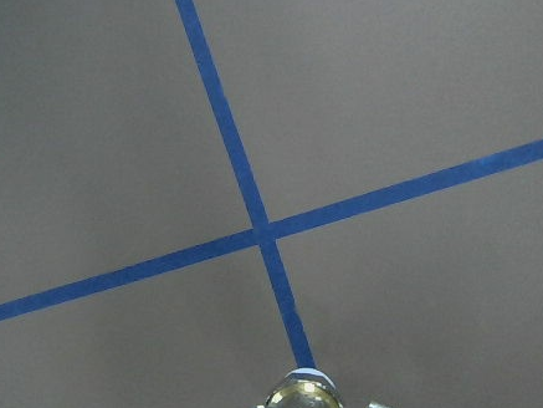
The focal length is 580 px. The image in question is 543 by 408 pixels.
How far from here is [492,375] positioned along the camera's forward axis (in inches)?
12.87

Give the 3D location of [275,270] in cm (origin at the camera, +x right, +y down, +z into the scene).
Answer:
(0.2, 3.9, 34.0)

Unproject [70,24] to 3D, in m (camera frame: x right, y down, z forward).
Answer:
(-0.128, -0.114, 0.352)

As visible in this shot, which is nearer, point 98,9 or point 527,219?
point 527,219

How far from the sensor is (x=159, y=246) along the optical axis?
349mm

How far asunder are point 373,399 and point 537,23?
22.5cm

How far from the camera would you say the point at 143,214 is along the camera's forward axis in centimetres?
35.0

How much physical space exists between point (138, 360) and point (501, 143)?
24.4 cm

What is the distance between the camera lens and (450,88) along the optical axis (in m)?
0.324

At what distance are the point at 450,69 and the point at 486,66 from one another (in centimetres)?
1.9

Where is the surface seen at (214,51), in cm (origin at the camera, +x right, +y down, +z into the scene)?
(-3.4, -9.2, 34.1)

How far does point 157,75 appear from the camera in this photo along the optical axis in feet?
1.134

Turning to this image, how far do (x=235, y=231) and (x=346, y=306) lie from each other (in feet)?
0.250

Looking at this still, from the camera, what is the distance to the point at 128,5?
34.7 cm

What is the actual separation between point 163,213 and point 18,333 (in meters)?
0.125

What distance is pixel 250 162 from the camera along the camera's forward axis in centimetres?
34.0

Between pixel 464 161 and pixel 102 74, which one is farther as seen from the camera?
pixel 102 74

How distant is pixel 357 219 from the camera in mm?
333

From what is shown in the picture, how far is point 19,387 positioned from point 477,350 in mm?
278

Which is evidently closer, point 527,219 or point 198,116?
point 527,219

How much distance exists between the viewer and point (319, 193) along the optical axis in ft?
1.100
